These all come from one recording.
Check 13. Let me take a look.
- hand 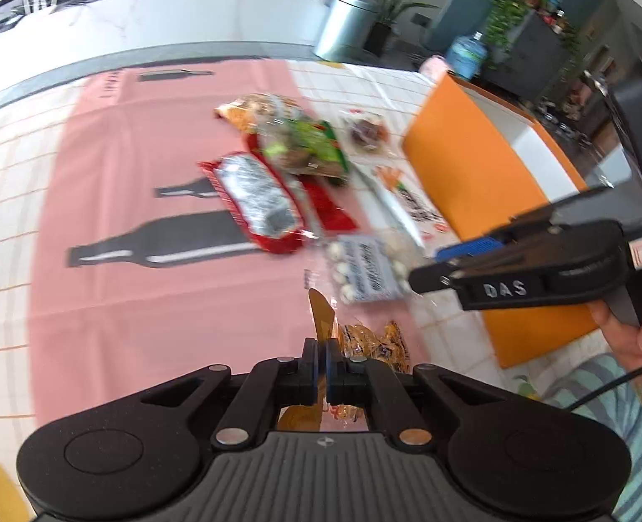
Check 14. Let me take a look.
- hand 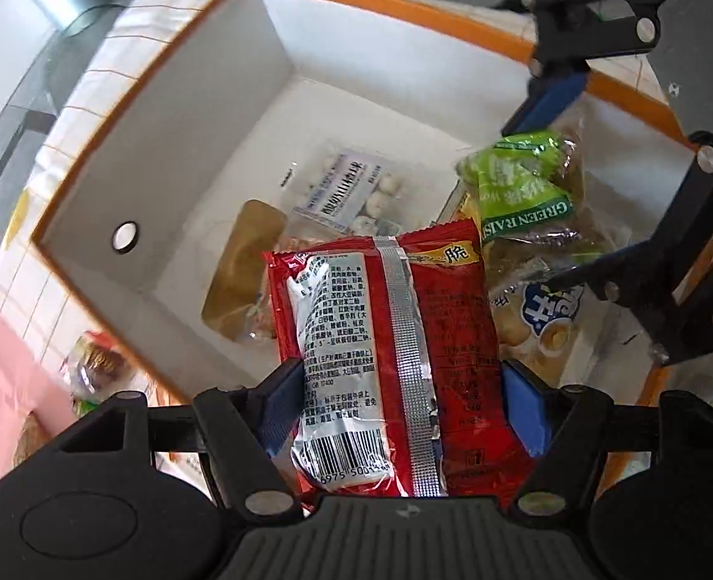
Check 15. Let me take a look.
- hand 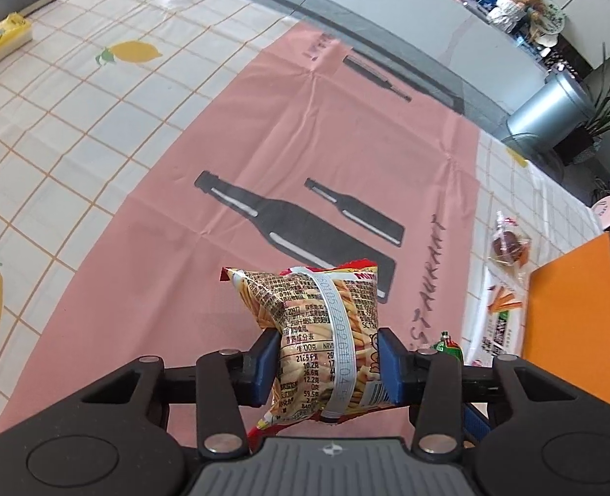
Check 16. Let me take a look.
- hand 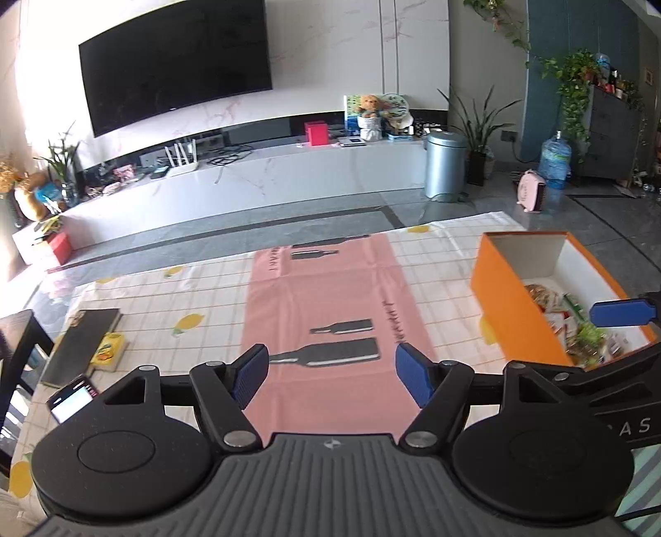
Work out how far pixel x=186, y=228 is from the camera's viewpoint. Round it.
Looks like 173 centimetres.
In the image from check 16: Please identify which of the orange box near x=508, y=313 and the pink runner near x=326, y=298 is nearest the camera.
The orange box, it seems.
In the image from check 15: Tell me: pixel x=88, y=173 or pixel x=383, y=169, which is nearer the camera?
Pixel x=88, y=173 is the nearer one.
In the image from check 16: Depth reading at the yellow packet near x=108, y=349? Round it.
About 44 centimetres from the camera.
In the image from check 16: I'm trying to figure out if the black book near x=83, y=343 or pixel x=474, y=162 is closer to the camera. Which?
Pretty sure it's the black book near x=83, y=343.
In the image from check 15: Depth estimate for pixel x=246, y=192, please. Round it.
Its depth is about 29 centimetres.
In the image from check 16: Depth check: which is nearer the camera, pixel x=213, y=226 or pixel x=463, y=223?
Should be pixel x=463, y=223.
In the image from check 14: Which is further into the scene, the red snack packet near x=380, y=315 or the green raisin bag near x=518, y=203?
The green raisin bag sits farther back.
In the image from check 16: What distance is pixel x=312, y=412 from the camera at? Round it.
Depth: 38 centimetres.
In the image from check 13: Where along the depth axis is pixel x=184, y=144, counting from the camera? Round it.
Depth: 27 centimetres.
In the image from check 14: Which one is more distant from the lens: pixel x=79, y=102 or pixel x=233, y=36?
Pixel x=79, y=102 lies farther out.
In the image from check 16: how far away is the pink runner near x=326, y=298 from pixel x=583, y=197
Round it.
~264 centimetres
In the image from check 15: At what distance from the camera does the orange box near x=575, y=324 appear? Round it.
I'd say 28 centimetres.
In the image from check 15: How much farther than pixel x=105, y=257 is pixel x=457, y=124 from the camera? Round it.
About 23 centimetres further away.
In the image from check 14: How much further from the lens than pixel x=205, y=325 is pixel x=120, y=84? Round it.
Around 9 centimetres deeper.
